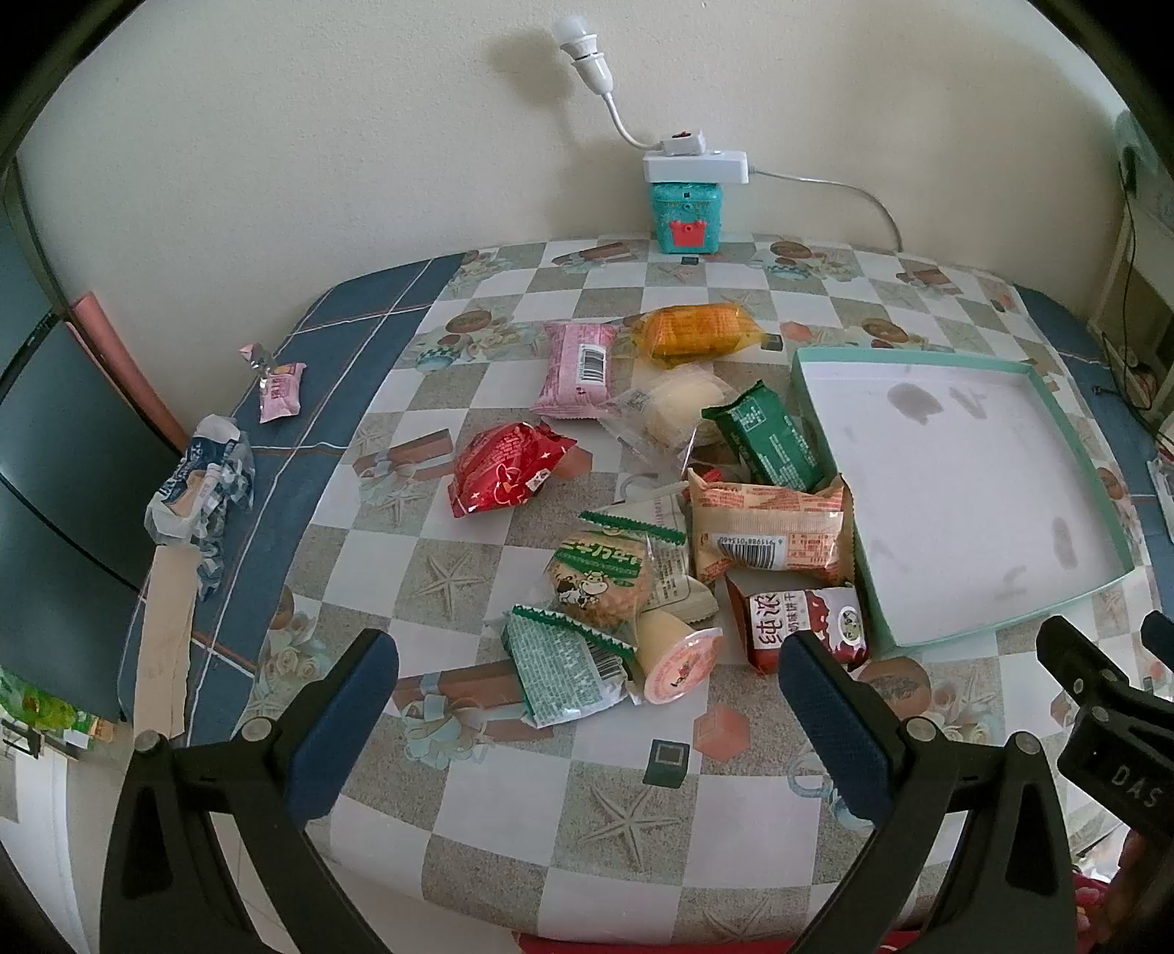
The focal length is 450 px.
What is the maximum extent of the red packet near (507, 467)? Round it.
~7cm
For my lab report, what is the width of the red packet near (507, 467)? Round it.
~5cm
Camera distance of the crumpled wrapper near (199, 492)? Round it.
~33cm
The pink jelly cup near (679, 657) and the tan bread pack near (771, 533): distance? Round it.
~8cm
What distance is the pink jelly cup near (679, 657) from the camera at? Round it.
~20cm
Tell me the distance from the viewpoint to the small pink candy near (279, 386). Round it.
~40cm
